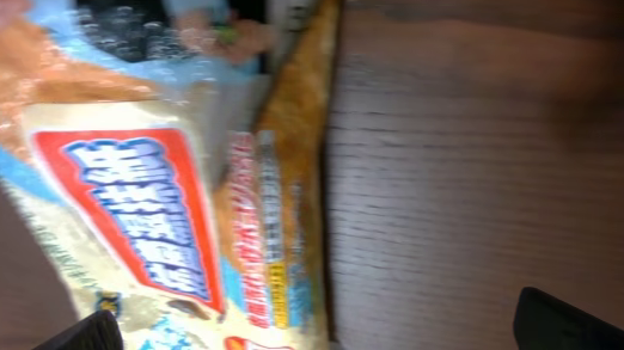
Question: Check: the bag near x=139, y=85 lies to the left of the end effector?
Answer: Yep.

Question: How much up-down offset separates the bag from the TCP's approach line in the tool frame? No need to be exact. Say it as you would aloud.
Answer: Up six centimetres.

